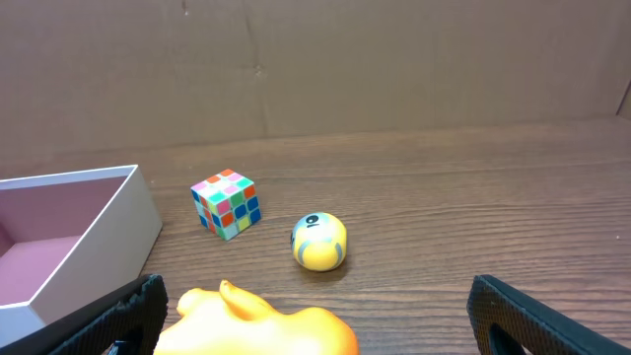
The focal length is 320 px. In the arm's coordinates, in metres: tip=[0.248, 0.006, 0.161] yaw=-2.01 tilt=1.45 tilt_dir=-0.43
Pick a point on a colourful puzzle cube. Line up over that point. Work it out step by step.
Colourful puzzle cube: at (224, 193)
Where the gripper would land: below the image
Offset right in the image: about -0.113 m
Offset up in the image: about 0.239 m
Image right, in the arm's axes = (cos(yaw), sin(yaw)) = (cos(-2.01), sin(-2.01)) = (-0.425, -0.905)
Image up, in the arm's axes = (-sin(yaw), cos(yaw)) = (0.905, -0.425)
Move = offset right * image right + offset up * image up = -0.113 * (-0.425, -0.905) + 0.239 * (0.905, -0.425) = (0.264, 0.001) m
Target = tip + move = (0.248, 0.006) + (0.264, 0.001) = (0.512, 0.007) m
Length of the move = sqrt(0.264^2 + 0.001^2) = 0.264 m
Already lined up (within 0.02 m)? 0.264 >= 0.02, so no
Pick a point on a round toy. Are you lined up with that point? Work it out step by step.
Round toy: at (318, 235)
Where the gripper would land: below the image
Offset right in the image: about -0.005 m
Offset up in the image: about 0.166 m
Image right, in the arm's axes = (cos(yaw), sin(yaw)) = (cos(-2.01), sin(-2.01)) = (-0.425, -0.905)
Image up, in the arm's axes = (-sin(yaw), cos(yaw)) = (0.905, -0.425)
Move = offset right * image right + offset up * image up = -0.005 * (-0.425, -0.905) + 0.166 * (0.905, -0.425) = (0.152, -0.066) m
Target = tip + move = (0.248, 0.006) + (0.152, -0.066) = (0.400, -0.060) m
Length of the move = sqrt(0.152^2 + (-0.066)^2) = 0.166 m
Lined up (within 0.02 m)? 0.166 >= 0.02, so no
